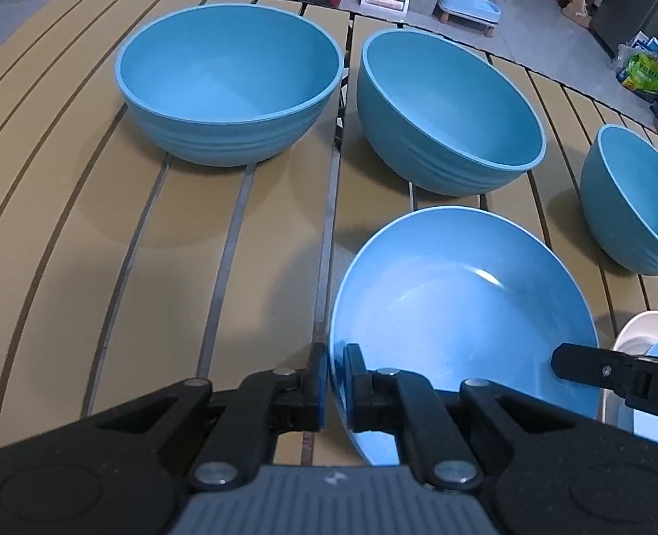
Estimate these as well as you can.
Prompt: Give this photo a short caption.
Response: Blue tableware on a slatted table

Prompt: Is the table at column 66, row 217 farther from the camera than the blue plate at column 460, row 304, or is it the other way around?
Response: The table

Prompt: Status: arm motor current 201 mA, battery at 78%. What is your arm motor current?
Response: My arm motor current is 201 mA.

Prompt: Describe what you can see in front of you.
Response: Several blue dishes sit on a tan slatted table, with a black gripper reaching in from the bottom of the view.

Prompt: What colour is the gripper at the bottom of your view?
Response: Black and dark grey.

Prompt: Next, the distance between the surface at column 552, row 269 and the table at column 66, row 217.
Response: Around 29.8 cm

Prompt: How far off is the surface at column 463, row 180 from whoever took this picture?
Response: Around 24.4 cm

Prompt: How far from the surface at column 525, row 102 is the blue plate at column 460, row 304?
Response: Around 19.3 cm

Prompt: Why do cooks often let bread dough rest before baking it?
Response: Resting gives the yeast time to make gas, so the dough rises and the bread turns out lighter.

